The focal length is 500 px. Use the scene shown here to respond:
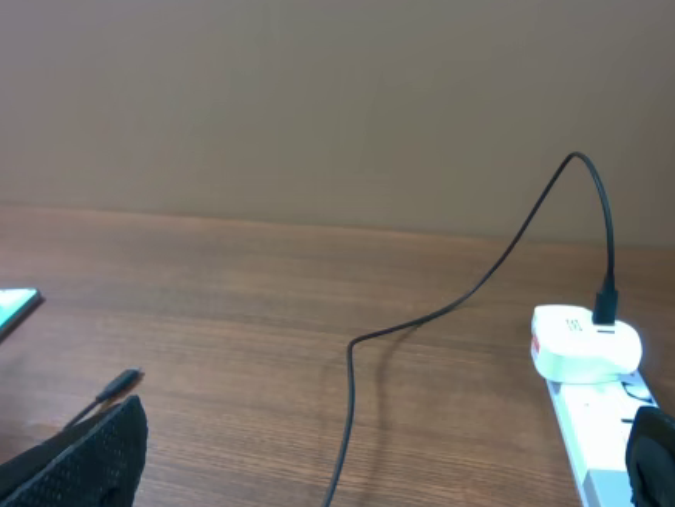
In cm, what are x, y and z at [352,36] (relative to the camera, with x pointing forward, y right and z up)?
(55.1, 1.9, 24.0)

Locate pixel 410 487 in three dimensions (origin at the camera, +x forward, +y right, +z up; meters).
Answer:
(0.295, 0.044, -0.139)

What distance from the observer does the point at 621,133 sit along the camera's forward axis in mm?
519

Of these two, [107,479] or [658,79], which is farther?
[658,79]

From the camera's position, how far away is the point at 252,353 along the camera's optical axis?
423 mm

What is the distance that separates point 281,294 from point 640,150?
42.0 cm

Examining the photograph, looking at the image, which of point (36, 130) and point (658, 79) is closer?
point (658, 79)

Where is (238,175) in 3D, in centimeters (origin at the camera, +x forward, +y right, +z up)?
(66.6, -12.6, 10.2)

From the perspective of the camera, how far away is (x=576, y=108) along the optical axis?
52.1 cm

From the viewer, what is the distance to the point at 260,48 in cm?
58.5

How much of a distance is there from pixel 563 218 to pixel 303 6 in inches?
15.16

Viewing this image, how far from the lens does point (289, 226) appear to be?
0.66 metres

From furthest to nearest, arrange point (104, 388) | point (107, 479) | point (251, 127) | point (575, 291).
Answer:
point (251, 127) → point (575, 291) → point (104, 388) → point (107, 479)

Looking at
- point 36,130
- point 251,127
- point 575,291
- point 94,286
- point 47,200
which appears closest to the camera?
point 575,291

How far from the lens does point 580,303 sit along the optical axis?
0.46m

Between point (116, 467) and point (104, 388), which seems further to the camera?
point (104, 388)

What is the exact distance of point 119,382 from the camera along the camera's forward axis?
1.296 feet

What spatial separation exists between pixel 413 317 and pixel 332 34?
12.86 inches

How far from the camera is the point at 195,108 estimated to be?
641 mm

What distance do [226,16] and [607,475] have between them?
0.57 m

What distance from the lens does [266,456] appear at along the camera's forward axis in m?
0.33

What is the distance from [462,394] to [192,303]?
27.3cm

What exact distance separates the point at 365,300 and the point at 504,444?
0.20 meters
